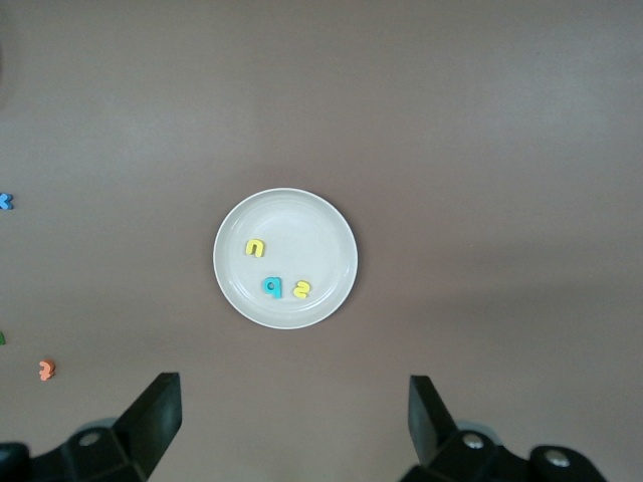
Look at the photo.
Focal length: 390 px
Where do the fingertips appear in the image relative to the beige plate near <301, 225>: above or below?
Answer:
below
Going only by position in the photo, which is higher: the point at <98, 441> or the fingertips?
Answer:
the fingertips
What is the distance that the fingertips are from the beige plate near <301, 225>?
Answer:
39.0 centimetres
